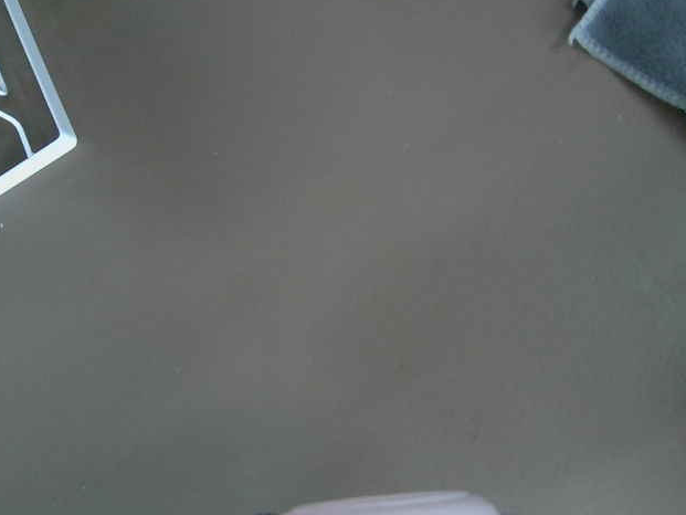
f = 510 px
The surface at (612, 297) and the surface at (118, 329) sit about 0.281 m from each other.
Between the surface at (118, 329) and the surface at (643, 81), the one lying at greater depth is the surface at (118, 329).
From where the picture was taken, the surface at (612, 297) is about 0.263 m away.
The surface at (526, 353) lies at a distance from the surface at (643, 81) of about 0.156 m.
A straight line from the surface at (497, 75) to the surface at (191, 277) would be 0.212 m long.
From the viewpoint of this photo, the surface at (92, 448) is 0.306 m away.
